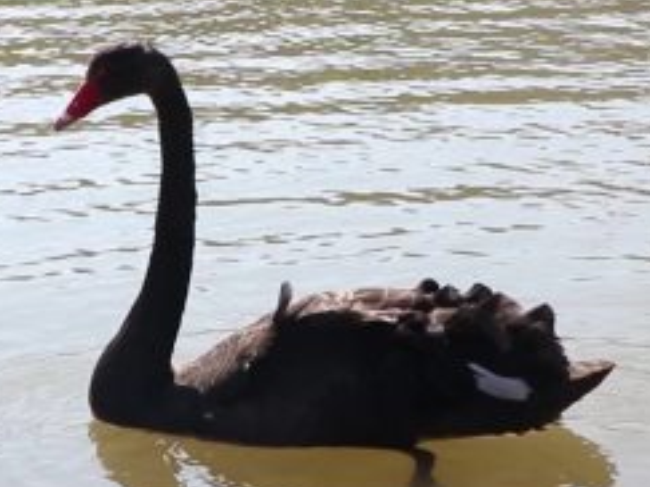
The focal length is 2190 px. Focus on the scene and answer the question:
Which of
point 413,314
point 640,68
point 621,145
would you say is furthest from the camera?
point 640,68

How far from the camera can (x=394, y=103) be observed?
11.5 m

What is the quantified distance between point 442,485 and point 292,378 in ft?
1.76

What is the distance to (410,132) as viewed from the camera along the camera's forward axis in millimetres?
10767

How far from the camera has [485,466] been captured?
6467 millimetres

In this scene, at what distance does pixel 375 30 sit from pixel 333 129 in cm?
313

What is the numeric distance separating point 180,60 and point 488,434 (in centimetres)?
691

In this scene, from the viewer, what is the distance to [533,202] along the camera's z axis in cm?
931

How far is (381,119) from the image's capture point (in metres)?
11.1

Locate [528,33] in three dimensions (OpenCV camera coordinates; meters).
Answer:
(1.27, -1.31, 13.66)

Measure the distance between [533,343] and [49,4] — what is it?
9.71 m

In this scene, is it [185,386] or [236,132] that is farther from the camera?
[236,132]

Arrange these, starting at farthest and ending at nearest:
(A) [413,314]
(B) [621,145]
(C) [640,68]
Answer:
(C) [640,68] → (B) [621,145] → (A) [413,314]

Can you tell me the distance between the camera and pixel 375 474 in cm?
639

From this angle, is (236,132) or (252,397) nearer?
(252,397)

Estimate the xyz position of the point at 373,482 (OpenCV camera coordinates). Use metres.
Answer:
(0.14, 0.69, 6.33)

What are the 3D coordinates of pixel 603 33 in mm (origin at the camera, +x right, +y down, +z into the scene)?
(1731, -1306, 13604)

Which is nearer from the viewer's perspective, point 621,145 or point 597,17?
point 621,145

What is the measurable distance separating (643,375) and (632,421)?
1.38 ft

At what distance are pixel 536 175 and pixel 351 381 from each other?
3.80 metres

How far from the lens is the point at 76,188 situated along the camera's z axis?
9764 mm

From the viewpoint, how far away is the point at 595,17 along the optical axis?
14.2m

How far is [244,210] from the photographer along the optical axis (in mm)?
9259
